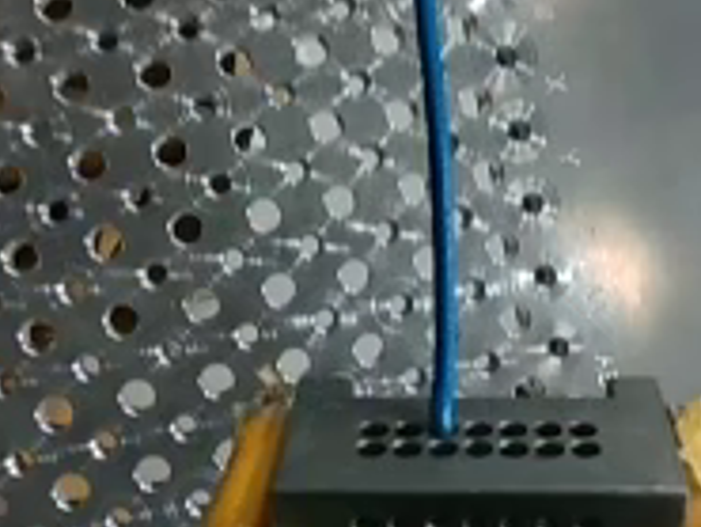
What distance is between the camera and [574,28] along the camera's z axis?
30.3 centimetres

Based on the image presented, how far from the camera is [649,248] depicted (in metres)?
0.30

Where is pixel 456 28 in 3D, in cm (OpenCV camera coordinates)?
(2.8, -6.2, 30.0)

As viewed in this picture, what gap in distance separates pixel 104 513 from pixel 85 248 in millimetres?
67

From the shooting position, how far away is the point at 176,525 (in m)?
0.29

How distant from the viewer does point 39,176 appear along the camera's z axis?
0.29 metres

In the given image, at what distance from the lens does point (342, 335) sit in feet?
0.98

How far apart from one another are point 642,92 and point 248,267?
116 millimetres

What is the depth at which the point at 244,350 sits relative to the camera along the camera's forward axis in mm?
296

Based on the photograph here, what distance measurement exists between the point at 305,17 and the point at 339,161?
38mm

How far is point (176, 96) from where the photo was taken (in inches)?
11.54

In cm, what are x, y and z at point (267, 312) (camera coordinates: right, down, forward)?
(-2.1, 1.3, 29.6)

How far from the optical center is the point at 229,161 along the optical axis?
0.29 m

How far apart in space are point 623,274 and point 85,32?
0.15 m

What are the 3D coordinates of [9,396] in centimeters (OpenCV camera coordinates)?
(-8.4, 3.3, 29.1)

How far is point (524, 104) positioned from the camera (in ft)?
0.99

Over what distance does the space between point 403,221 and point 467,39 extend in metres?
0.05

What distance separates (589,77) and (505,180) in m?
0.04
